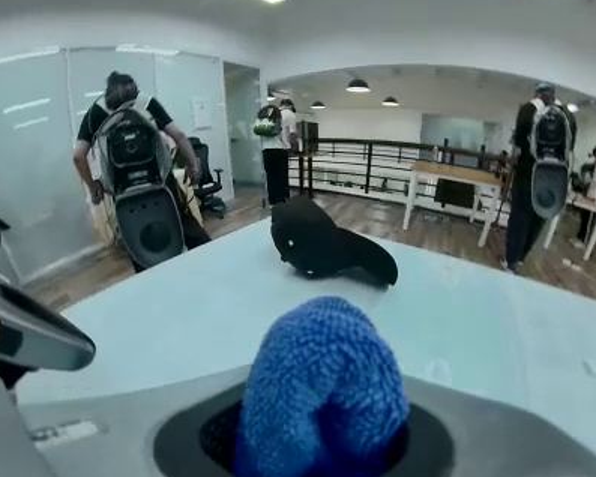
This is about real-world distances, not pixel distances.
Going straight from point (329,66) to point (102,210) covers 3.69 m.
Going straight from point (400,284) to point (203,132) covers 3.49 m.
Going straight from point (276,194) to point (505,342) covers 3.04 m.
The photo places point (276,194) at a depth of 3.13 m.
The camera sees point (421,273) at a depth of 0.45 m.
